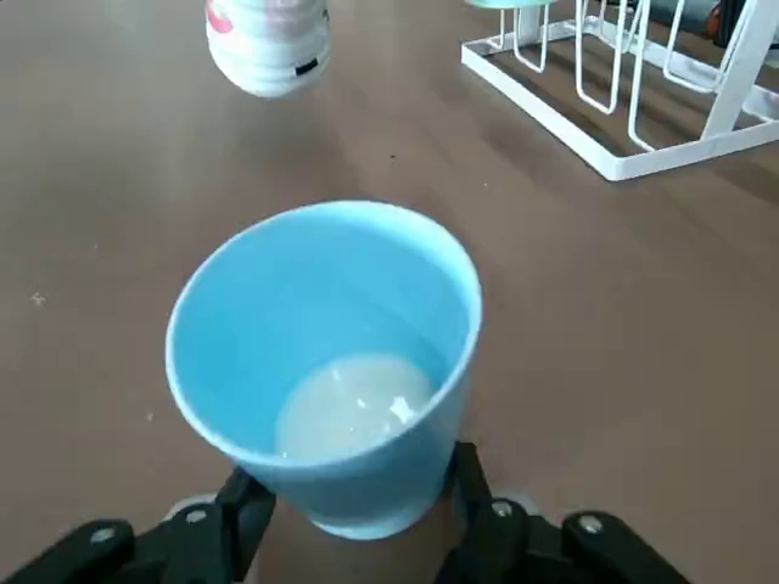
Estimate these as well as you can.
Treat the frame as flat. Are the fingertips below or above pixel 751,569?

above

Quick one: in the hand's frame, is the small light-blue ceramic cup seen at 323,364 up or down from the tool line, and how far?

2.8 centimetres up

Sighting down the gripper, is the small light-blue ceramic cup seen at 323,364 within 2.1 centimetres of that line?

no

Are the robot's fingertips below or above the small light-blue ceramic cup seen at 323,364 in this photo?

below

